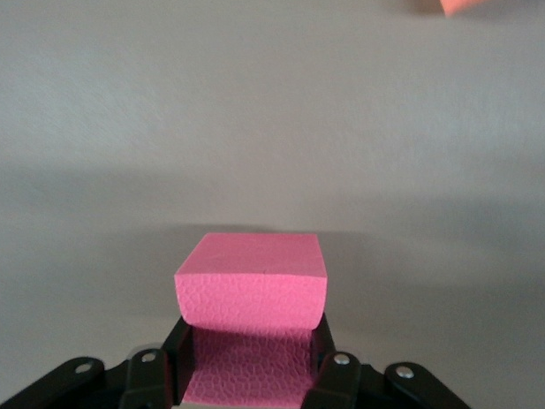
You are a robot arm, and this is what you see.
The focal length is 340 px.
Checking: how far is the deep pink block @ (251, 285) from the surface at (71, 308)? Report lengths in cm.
19.2

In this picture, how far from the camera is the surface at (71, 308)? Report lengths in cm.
25.5

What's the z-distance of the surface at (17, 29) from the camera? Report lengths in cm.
23.1

